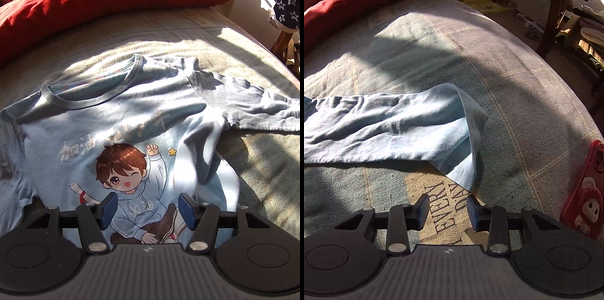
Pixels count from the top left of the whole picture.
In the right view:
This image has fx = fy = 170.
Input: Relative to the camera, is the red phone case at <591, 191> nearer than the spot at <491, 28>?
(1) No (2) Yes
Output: (2) Yes
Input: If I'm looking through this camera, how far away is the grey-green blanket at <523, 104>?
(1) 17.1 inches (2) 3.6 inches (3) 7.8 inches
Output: (3) 7.8 inches
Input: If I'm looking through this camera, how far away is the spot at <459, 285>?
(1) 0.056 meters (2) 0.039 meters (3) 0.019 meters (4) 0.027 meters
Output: (2) 0.039 meters
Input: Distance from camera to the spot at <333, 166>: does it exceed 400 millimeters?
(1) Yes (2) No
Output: (2) No
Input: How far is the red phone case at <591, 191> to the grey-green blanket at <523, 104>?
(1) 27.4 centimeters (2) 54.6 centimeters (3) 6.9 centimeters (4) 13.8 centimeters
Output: (4) 13.8 centimeters
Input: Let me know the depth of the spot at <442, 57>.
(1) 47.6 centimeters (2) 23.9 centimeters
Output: (2) 23.9 centimeters
